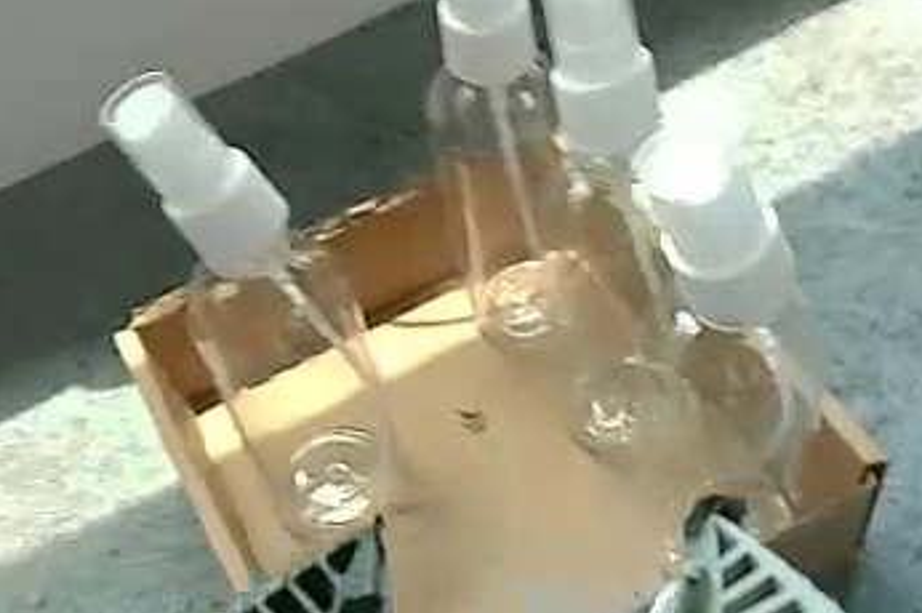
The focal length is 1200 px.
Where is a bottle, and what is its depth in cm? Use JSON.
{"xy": [273, 310], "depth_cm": 28.9}
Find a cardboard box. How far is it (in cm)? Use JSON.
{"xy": [520, 539], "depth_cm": 33.3}
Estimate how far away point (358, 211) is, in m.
0.369
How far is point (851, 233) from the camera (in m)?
0.384
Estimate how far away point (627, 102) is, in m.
0.262
